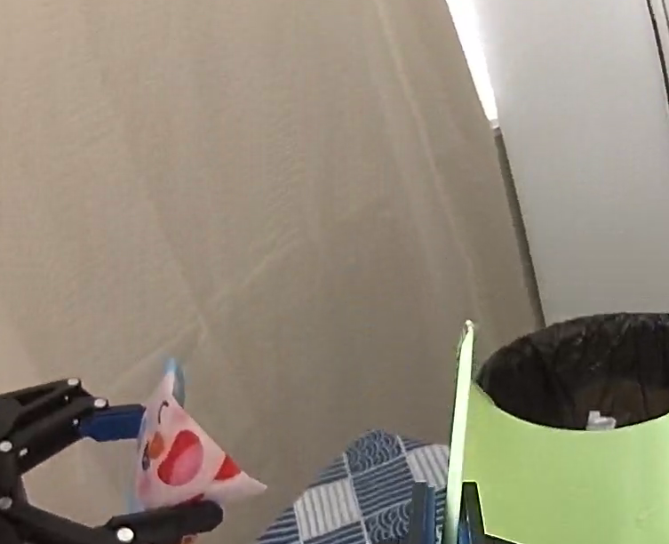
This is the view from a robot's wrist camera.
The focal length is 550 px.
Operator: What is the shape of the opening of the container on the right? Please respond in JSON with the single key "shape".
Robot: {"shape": "round"}
Operator: depth from camera for the spot seen at (594, 512)
Use m. Digits only.
Robot: 0.134
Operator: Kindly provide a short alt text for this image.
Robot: Robotic grippers, one holding a small printed packet, near a green bin with a black liner.
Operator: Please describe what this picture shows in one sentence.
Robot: A black gripper on the left holds a small pink and white packet with red markings, while a light green bin lined with a black bag stands on the right, against a beige fabric backdrop.
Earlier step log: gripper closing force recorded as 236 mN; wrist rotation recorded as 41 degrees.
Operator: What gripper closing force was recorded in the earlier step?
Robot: The recorded gripper closing force was 236 mN.
